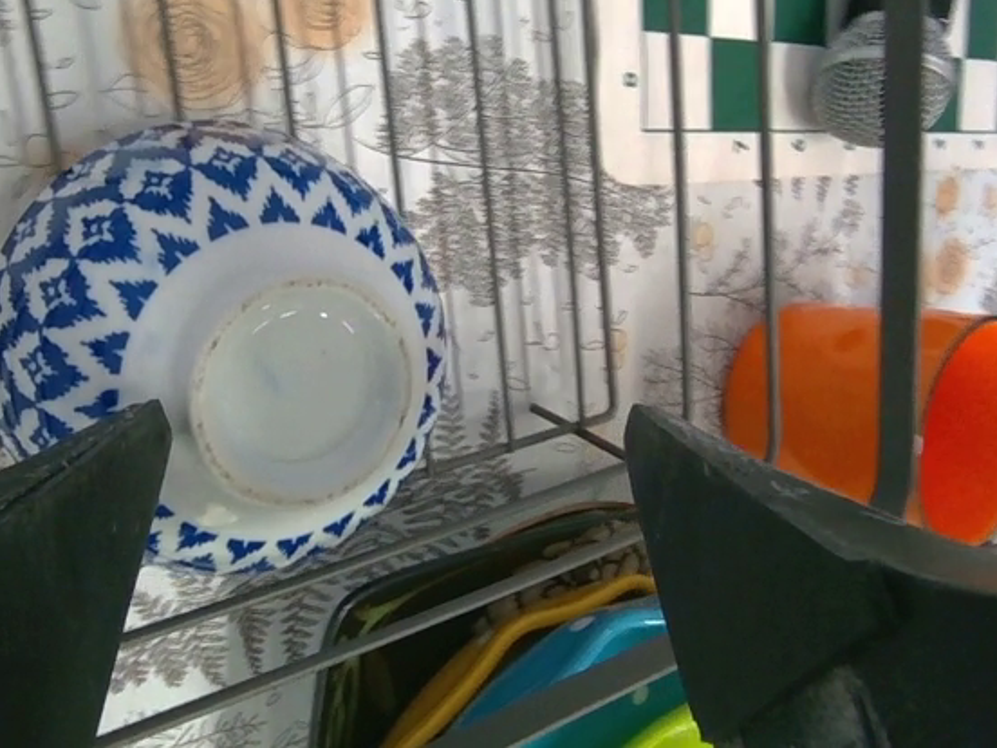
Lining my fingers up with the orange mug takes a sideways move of 23 cm to the right.
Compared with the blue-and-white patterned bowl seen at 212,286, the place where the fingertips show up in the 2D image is lower.
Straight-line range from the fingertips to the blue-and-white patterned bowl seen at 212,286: 4 cm.
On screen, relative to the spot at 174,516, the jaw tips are higher.
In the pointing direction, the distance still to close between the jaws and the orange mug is 10 cm.
